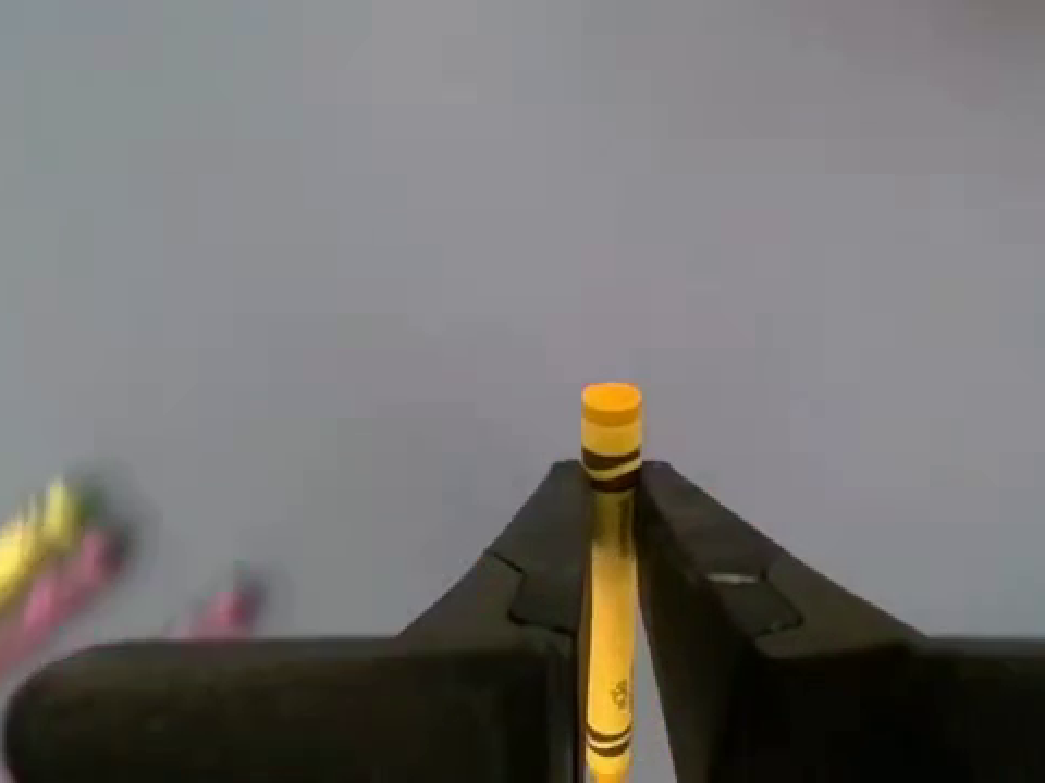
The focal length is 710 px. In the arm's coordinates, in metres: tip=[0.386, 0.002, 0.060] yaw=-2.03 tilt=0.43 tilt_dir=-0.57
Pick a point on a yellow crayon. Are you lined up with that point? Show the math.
Yellow crayon: pixel (608, 470)
Going straight down, the gripper lands at: (575, 482)
Offset right in the image ≈ -0.002 m
Offset up in the image ≈ 0.007 m
Image right, in the arm's axes = (cos(yaw), sin(yaw)) = (cos(-2.03), sin(-2.03)) = (-0.443, -0.896)
Image up, in the arm's axes = (-sin(yaw), cos(yaw)) = (0.896, -0.443)
Move = offset right × image right + offset up × image up = -0.002 × (-0.443, -0.896) + 0.007 × (0.896, -0.443) = (0.007, -0.001) m
Goal = tip + move = (0.386, 0.002) + (0.007, -0.001) = (0.393, 0.001) m
Distance to move = √(0.007² + (-0.001)²) = 0.007 m
Lined up (within 0.02 m)? 0.007 < 0.02, so yes
